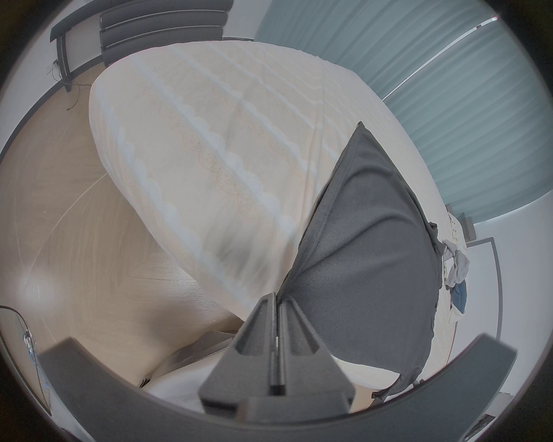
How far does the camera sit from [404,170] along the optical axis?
376 millimetres

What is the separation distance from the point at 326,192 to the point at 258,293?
13.0 cm

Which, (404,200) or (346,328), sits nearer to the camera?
(346,328)

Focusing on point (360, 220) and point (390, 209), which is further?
point (390, 209)

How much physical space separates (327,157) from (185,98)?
20.5cm

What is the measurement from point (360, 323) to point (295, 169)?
19.8cm

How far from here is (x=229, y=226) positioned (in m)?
0.123

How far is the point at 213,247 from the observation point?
4.59 inches

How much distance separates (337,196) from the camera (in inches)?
6.69

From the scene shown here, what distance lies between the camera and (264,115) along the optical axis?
171 mm

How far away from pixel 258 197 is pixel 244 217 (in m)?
0.025

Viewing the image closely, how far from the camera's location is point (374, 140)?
10.68 inches

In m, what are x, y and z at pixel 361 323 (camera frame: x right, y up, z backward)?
(0.103, -0.123, -0.140)

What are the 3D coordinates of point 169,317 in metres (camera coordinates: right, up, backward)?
(-0.350, -0.318, -0.371)

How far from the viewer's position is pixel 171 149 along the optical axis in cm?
11.4

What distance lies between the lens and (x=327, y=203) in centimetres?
15.9

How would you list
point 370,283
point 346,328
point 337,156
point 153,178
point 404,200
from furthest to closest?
point 404,200
point 337,156
point 370,283
point 346,328
point 153,178

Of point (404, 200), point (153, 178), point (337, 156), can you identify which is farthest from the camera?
point (404, 200)

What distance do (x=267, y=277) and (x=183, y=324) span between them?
50.8 cm

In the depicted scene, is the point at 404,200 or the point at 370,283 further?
the point at 404,200

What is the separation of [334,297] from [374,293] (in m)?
0.076

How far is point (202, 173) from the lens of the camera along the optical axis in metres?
0.121

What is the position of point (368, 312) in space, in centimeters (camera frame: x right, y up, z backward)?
(11.5, -11.3, -14.8)
